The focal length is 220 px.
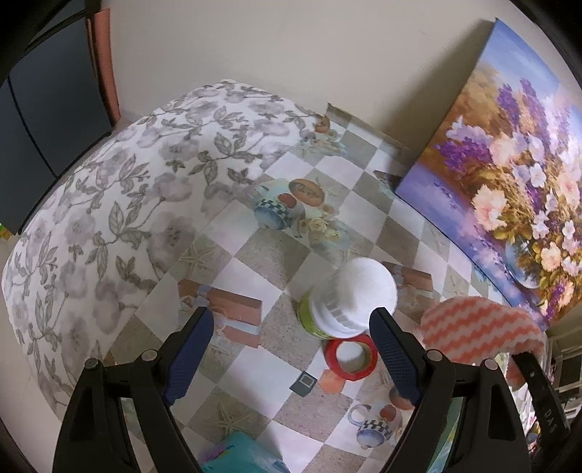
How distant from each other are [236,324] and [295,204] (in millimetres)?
167

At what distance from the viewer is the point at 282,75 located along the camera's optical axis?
14.90 inches

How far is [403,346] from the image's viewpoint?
7.7 cm

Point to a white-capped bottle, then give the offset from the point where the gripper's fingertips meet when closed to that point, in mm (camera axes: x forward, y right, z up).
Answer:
(346, 302), offset (8, 36, 1)

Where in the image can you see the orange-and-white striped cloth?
(477, 328)

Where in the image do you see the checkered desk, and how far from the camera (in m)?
[255, 255], 0.251 m

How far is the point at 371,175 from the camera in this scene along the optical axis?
0.349m

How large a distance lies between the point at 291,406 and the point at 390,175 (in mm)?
386

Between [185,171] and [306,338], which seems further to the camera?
[185,171]

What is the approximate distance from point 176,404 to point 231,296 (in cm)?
13.5

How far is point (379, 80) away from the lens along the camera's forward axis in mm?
298

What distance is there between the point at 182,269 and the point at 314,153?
0.873 feet

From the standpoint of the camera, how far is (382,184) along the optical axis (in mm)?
344

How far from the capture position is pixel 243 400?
183 mm

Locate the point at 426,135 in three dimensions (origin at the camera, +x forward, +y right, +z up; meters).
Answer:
(0.332, 0.266, 0.221)

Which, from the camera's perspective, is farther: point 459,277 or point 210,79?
point 210,79

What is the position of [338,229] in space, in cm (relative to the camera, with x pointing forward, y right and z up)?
(28.7, 6.3, 2.7)

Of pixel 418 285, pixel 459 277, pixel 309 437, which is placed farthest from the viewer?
pixel 459 277

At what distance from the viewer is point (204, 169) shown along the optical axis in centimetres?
29.0

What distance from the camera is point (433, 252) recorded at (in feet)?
0.999

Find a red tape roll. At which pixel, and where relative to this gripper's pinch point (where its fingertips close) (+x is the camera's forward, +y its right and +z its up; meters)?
(351, 358), offset (0.089, 0.068, -0.086)
